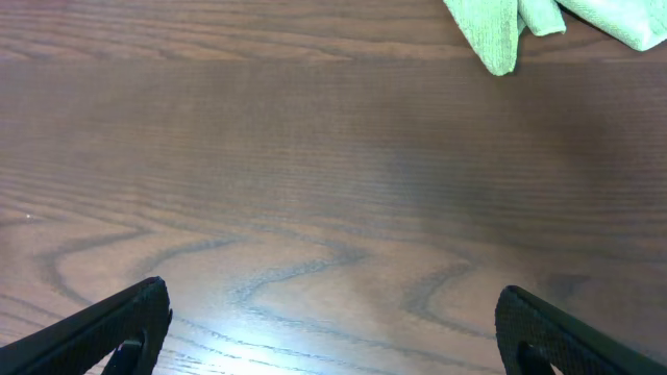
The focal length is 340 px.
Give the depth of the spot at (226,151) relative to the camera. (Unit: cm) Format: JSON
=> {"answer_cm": 31.3}
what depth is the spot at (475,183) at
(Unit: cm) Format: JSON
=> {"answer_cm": 27.2}
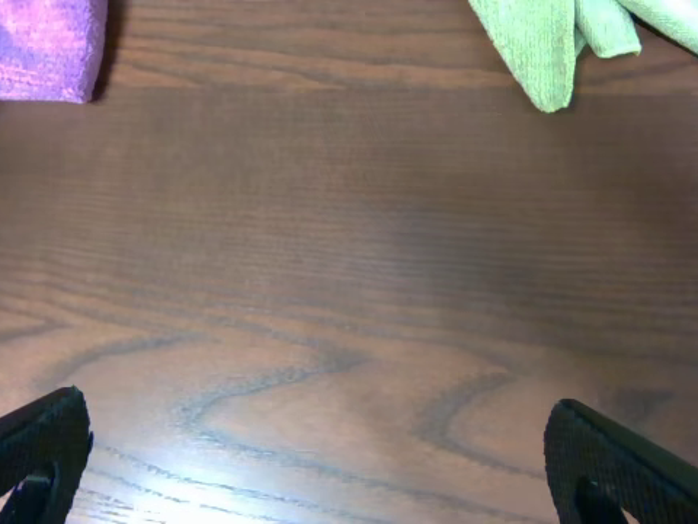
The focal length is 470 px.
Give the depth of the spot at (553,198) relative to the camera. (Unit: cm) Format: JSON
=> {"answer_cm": 29.1}
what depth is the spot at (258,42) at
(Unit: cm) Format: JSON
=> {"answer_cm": 33.9}
